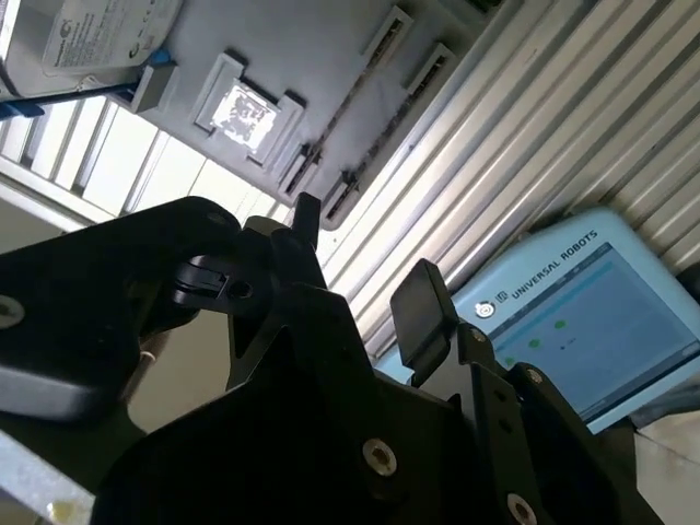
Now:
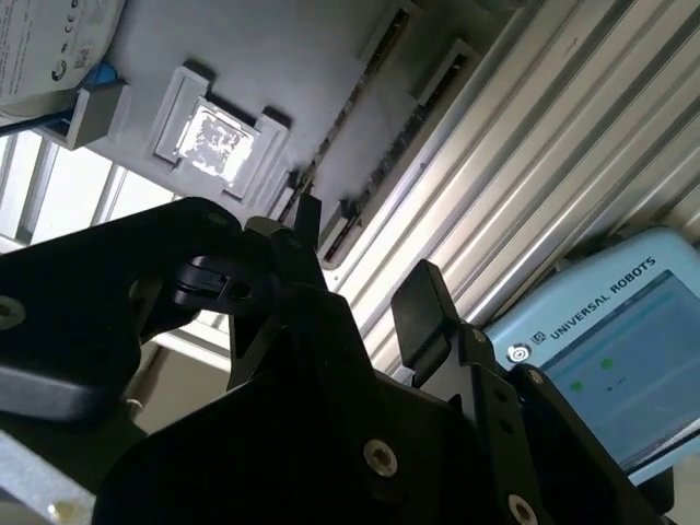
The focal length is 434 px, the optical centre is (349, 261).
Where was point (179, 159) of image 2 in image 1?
[214, 128]
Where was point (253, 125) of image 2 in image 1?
[276, 103]
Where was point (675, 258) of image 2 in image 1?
[614, 234]
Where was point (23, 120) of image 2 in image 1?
[103, 87]
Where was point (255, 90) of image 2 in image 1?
[279, 75]
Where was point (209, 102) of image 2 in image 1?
[242, 83]
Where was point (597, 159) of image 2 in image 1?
[554, 148]
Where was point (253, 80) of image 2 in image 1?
[278, 68]
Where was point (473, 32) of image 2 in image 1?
[452, 39]
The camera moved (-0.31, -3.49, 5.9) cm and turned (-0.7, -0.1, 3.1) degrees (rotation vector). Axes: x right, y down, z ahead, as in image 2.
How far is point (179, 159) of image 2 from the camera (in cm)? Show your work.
Same point in image 1: (214, 128)
Lens distortion: small
Without the rotation = (214, 128) rotated by (0.7, 0.1, -3.1) degrees = (207, 130)
Parallax in y = 130 - 159 = -29 px
Pixels from centre = 130 - 261 = -131 px
Depth = (focal length * move down - pixels from centre * move ahead) / parallax = (434 * (-3.49) - (-131) * 5.9) / (-29) = (-1514.66 - (-772.9)) / (-29) = -741.76 / (-29) = 25.6 cm
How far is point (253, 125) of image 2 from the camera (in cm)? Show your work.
Same point in image 1: (276, 103)
Lens distortion: small
Without the rotation = (276, 103) rotated by (0.7, 0.1, -3.1) degrees = (268, 101)
Parallax in y = 101 - 125 = -24 px
Pixels from centre = 101 - 261 = -160 px
Depth = (focal length * move down - pixels from centre * move ahead) / parallax = (434 * (-3.49) - (-160) * 5.9) / (-24) = (-1514.66 - (-944)) / (-24) = -570.66 / (-24) = 23.8 cm
